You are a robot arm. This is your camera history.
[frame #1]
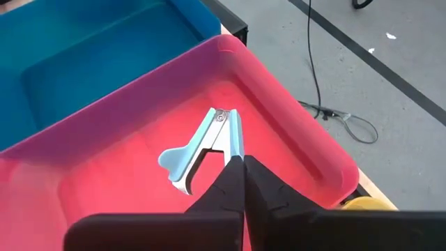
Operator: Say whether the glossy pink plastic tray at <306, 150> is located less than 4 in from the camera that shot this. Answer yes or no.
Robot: No
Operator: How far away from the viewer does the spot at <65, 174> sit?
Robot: 9.7 in
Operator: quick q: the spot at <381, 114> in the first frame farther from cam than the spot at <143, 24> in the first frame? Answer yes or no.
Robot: Yes
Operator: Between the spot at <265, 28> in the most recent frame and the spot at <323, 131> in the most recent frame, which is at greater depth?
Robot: The spot at <265, 28> in the most recent frame
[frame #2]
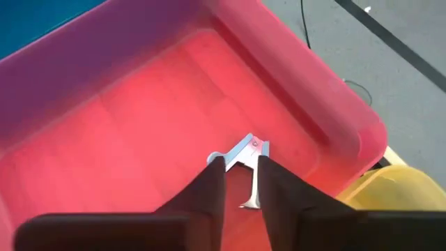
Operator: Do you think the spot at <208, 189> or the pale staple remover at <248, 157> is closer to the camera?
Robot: The spot at <208, 189>
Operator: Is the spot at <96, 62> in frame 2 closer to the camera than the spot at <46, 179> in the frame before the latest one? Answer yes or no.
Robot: Yes
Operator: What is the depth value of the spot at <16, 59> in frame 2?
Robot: 5.8 in
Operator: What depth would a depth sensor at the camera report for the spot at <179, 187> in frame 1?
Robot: 5.1 in
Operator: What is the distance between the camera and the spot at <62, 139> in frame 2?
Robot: 7.7 in
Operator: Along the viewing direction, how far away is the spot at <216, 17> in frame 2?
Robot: 8.1 in
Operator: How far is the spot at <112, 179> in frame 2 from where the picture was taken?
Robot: 7.3 in
